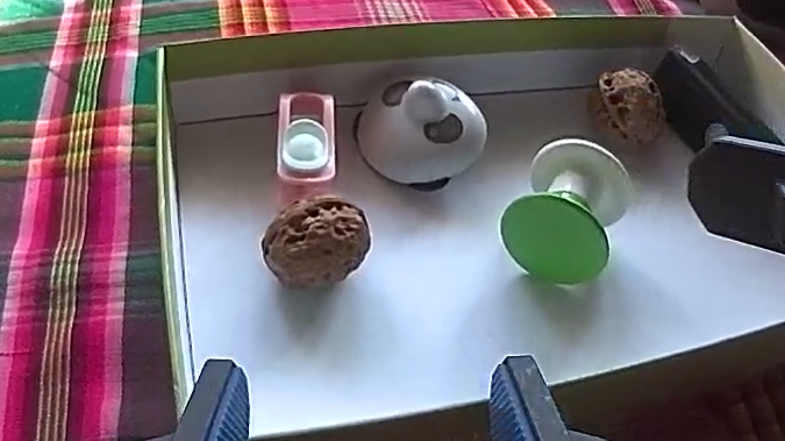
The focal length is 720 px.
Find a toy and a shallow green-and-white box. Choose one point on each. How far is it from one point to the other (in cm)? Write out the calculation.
Toy: at (421, 135), depth ≈ 23.1 cm
Shallow green-and-white box: at (369, 371), depth ≈ 18.8 cm
Difference in the image plane ≈ 6.9 cm
Depth difference = 23.1 - 18.8 = 4.3 cm
Straight-line distance = √(difference in the image plane² + depth difference²) = √(6.9² + 4.3²) = 8.1 cm
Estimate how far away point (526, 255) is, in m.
0.210
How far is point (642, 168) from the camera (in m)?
0.254
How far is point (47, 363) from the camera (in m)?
0.182
